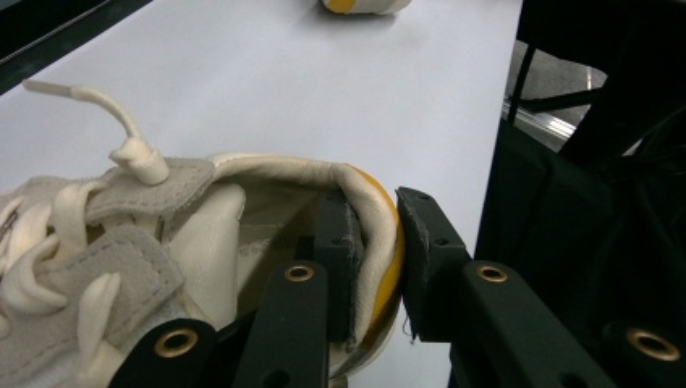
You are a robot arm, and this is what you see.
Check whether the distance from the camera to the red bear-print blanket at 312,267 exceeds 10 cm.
no red bear-print blanket in view
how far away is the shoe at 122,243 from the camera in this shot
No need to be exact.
8 cm
